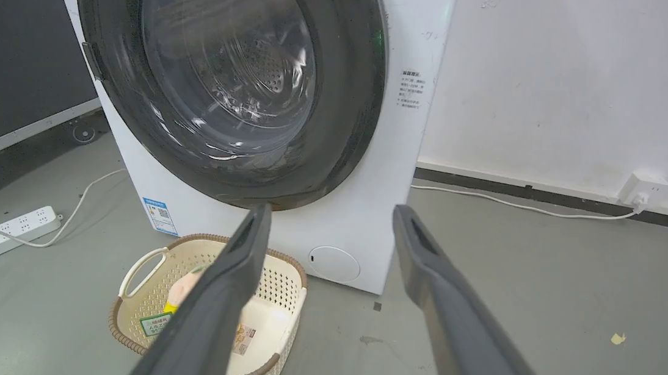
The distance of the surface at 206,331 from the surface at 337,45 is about 361 mm.
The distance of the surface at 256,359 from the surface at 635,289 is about 905 mm.
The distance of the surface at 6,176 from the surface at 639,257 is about 2050 mm.
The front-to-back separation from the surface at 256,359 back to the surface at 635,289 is 171 mm.
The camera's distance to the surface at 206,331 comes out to 64 mm.
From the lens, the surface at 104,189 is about 956 mm away.
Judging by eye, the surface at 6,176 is 1002 mm from the camera.
